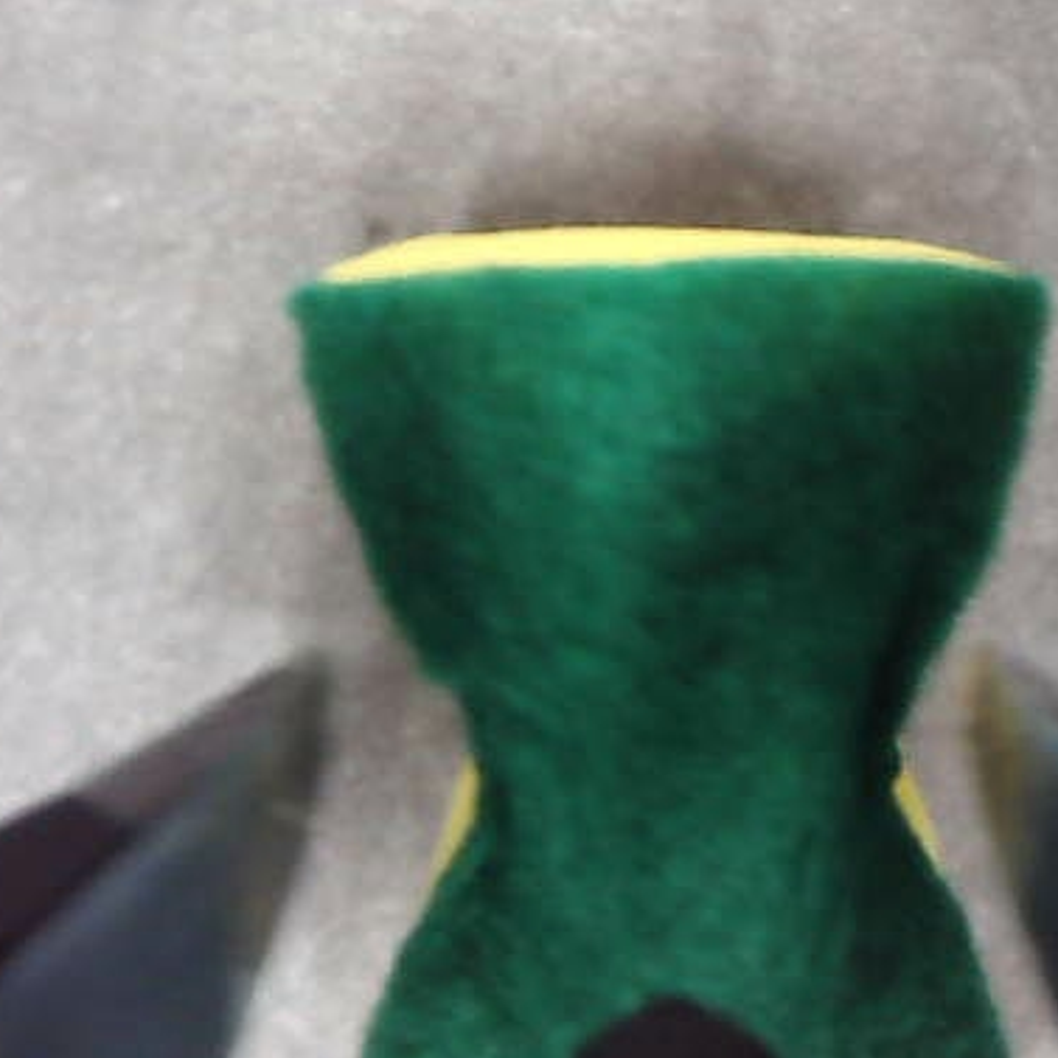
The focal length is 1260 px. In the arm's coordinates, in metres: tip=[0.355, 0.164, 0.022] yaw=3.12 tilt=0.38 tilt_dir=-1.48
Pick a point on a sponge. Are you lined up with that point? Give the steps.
Sponge: at (674, 470)
Going straight down, the gripper lands at: (652, 678)
Error right in the picture ≈ 0.003 m
Error up in the picture ≈ 0.023 m
Picture right, in the arm's axes = (cos(yaw), sin(yaw)) = (cos(3.12), sin(3.12)) = (-1.000, 0.022)
Picture up, in the arm's axes = (-sin(yaw), cos(yaw)) = (-0.022, -1.000)
Move = error right * picture right + error up * picture up = 0.003 * (-1.000, 0.022) + 0.023 * (-0.022, -1.000) = (-0.004, -0.023) m
Target = tip + move = (0.355, 0.164) + (-0.004, -0.023) = (0.351, 0.141) m
Length of the move = sqrt((-0.004)^2 + (-0.023)^2) = 0.023 m
Lined up (within 0.02 m)? 0.023 >= 0.02, so no
